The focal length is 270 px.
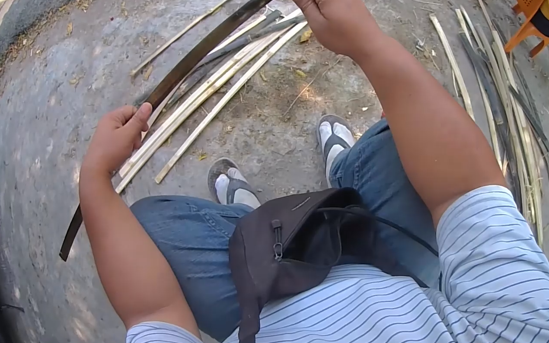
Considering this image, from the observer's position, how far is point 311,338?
0.238 metres

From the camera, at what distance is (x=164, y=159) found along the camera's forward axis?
2.450ft

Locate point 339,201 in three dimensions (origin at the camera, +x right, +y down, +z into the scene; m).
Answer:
(0.084, 0.039, 0.339)

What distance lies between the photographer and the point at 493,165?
0.226m

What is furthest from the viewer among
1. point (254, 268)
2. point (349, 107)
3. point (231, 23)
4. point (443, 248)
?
point (349, 107)

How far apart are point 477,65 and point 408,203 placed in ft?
2.604

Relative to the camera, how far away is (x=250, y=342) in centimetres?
20.8

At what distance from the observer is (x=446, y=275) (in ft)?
0.700

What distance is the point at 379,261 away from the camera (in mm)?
333

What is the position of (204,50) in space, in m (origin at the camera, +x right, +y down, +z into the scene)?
(-0.100, -0.160, 0.325)

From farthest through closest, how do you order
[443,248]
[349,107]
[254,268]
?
[349,107] > [254,268] > [443,248]

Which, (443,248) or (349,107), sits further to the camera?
(349,107)

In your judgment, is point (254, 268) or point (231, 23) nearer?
point (254, 268)

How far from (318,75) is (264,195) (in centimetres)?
39.0

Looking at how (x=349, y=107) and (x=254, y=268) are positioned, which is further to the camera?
(x=349, y=107)

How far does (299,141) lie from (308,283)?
1.657ft

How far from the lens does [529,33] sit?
22.38 inches

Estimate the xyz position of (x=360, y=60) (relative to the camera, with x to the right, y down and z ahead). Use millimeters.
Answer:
(96, -130, 280)

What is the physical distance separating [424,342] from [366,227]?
0.624 ft

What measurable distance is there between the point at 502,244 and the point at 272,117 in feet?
2.174

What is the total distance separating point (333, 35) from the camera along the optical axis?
0.271 metres

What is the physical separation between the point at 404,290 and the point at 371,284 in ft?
0.135

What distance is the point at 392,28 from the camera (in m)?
0.770
